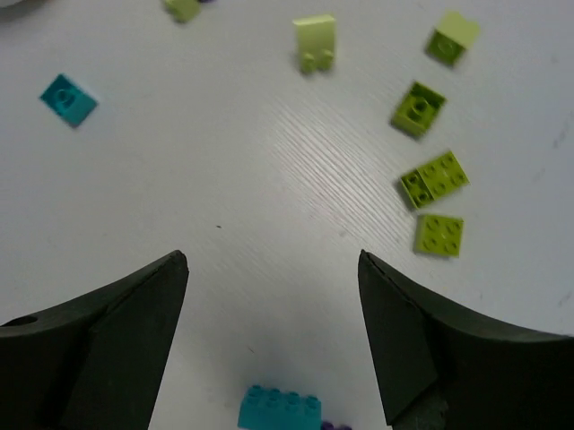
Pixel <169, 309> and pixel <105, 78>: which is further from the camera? pixel <105, 78>
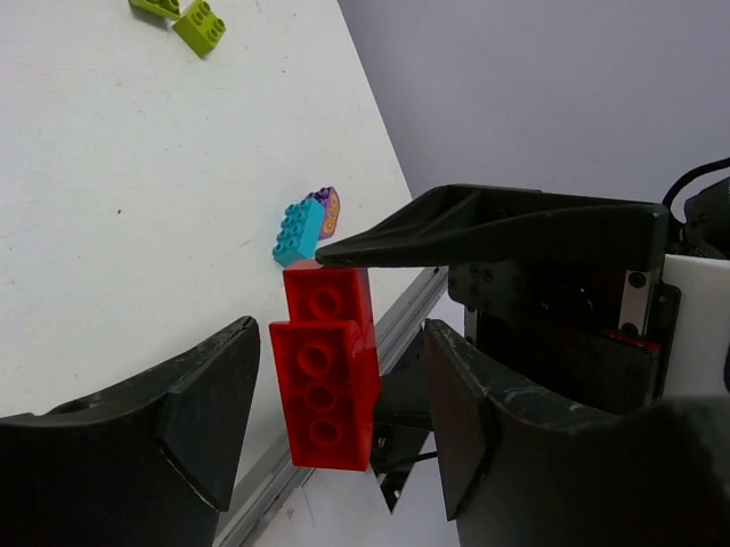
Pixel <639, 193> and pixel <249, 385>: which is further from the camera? pixel <639, 193>
